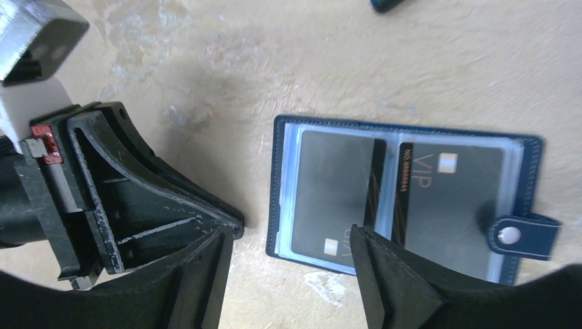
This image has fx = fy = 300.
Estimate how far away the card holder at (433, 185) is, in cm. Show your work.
True size ≈ 16.0 cm
Edge pixels: (271, 191), (530, 211)
Size in the image = √((530 - 271)² + (211 - 191)²) = 260 px
Distance from the camera = focal length × true size / size in the image = 300 × 16.0 / 260 = 18.5 cm
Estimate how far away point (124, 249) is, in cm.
18.4
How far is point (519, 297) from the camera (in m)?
0.042
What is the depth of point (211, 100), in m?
0.228
